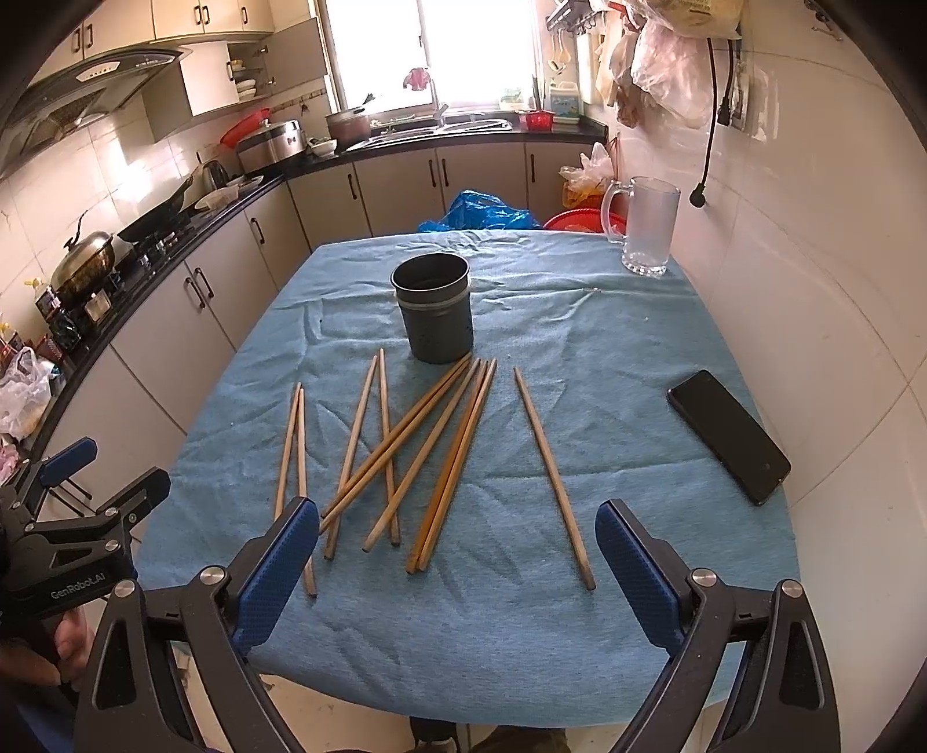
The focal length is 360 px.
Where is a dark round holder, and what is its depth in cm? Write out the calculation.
Pixel: (442, 343)
Edge pixels: (428, 254), (436, 363)
Size in the image = √((436 − 428)² + (363 − 254)²) = 109 px
Actual size ≈ 12.4 cm
Depth = focal length × actual size / size in the image = 360 × 12.4 / 109 = 41.0 cm
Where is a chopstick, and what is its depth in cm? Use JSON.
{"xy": [522, 388], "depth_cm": 36.2}
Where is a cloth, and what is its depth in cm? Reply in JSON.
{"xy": [500, 636], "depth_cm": 21.5}
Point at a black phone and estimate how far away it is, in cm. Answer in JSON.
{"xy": [710, 409], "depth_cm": 31.0}
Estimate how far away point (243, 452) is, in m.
0.345
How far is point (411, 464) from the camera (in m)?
0.321
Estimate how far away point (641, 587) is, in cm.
7.9
